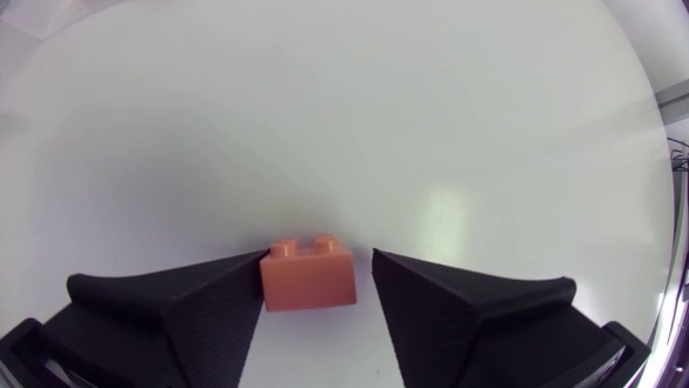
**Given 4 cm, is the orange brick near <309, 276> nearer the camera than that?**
No

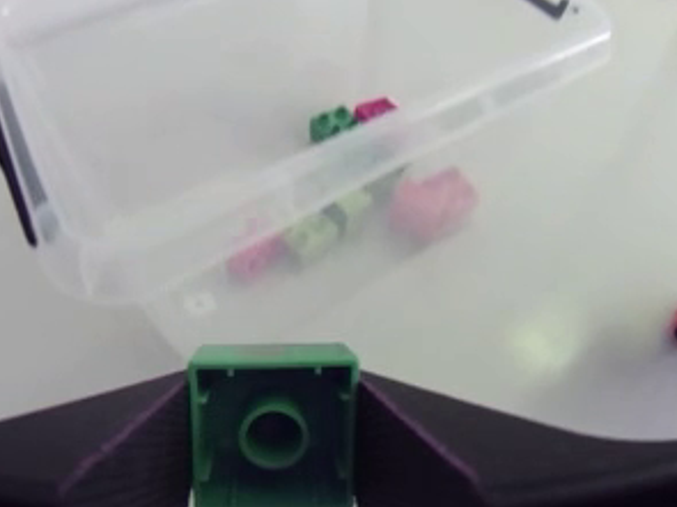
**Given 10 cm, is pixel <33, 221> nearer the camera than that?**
No

